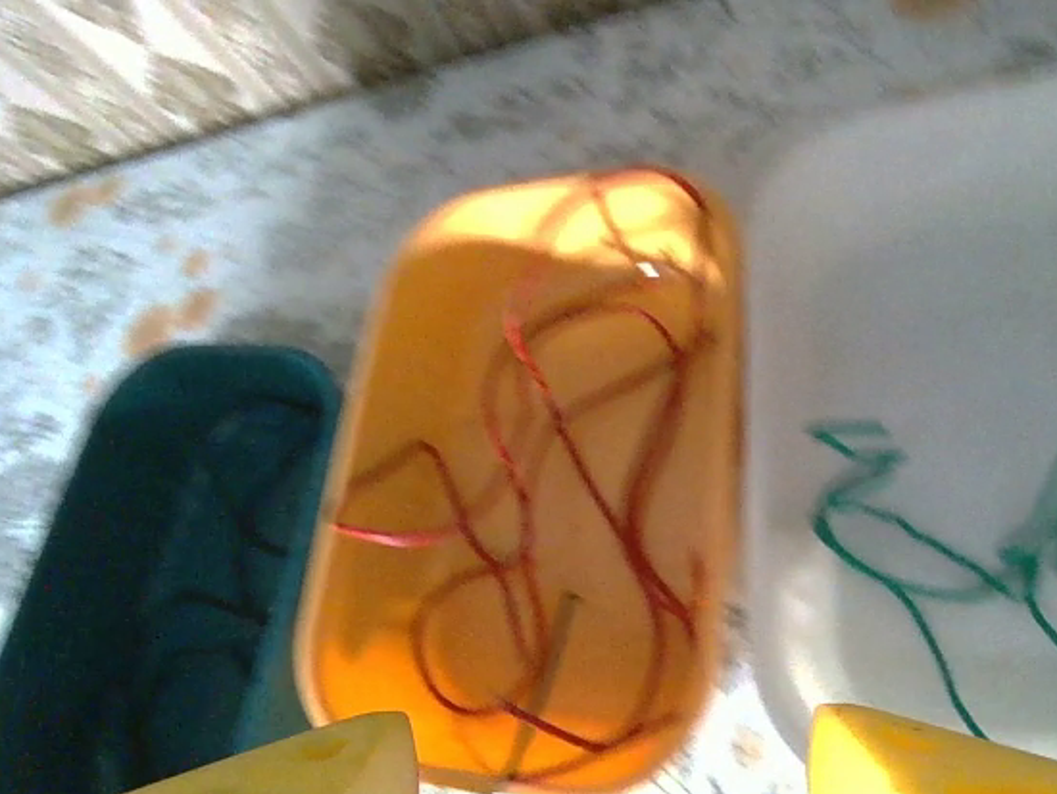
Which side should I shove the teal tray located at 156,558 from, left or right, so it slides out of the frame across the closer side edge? right
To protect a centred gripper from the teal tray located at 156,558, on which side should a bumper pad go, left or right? left
